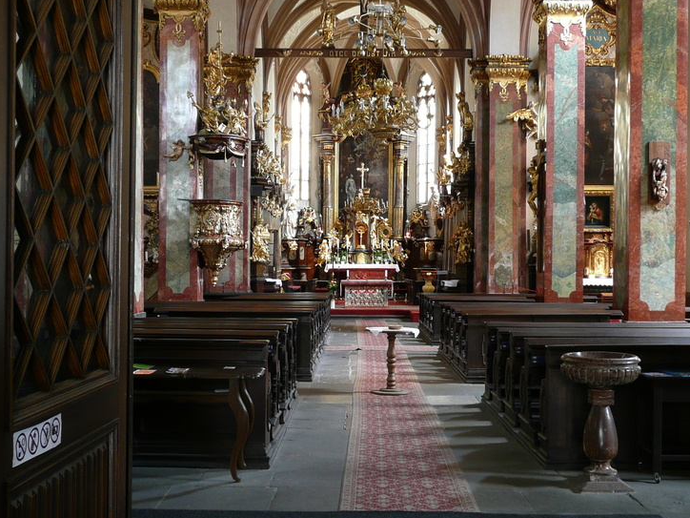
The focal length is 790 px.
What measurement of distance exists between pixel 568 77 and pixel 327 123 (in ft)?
70.7

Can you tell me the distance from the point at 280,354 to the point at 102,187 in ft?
15.1

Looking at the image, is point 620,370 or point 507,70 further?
point 507,70

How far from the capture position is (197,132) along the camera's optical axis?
11.5 metres

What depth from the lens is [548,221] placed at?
1125 cm

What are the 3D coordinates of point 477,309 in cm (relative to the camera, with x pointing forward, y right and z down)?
(1022, 172, 65)

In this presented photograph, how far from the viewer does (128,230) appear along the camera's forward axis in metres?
2.95

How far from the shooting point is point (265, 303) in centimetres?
1118

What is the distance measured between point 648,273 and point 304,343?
13.6 feet

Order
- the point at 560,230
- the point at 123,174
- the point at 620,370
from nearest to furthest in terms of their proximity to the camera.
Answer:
1. the point at 123,174
2. the point at 620,370
3. the point at 560,230

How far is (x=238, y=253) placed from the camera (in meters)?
16.3

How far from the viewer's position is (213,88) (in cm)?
1208

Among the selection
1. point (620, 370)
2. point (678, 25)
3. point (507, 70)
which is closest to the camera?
point (620, 370)

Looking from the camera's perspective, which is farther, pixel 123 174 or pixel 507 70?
pixel 507 70

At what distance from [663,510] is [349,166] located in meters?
28.5

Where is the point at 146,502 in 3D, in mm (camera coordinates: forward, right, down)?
(4797, -1194, 1460)

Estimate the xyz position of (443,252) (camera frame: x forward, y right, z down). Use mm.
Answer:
(25247, 3145, -216)

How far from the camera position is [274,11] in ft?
72.4

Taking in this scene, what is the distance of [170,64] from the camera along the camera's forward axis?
11306 mm

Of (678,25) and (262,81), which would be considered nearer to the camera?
(678,25)

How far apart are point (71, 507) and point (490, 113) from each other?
47.6 ft

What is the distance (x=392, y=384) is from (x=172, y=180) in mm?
4509

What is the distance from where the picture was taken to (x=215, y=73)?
1203 centimetres
